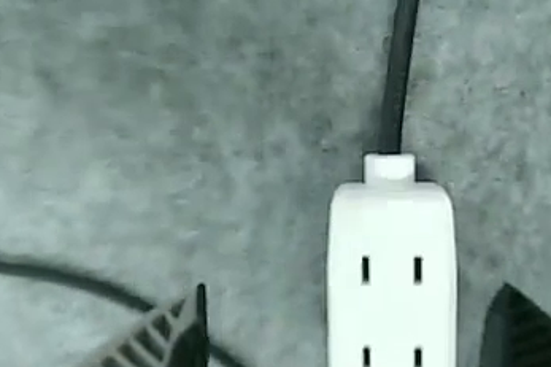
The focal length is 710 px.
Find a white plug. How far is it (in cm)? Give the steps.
Location: (393, 270)
Opposite edges: (327, 274), (456, 274)
Span in pixels = 456 - 327 = 129 px
Physical span ≈ 2.8 cm
Distance = focal length × physical span / span in pixels = 710 × 2.8 / 129 = 15.4 cm
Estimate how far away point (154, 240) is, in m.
0.196
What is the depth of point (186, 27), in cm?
17.4
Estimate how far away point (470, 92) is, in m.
0.170
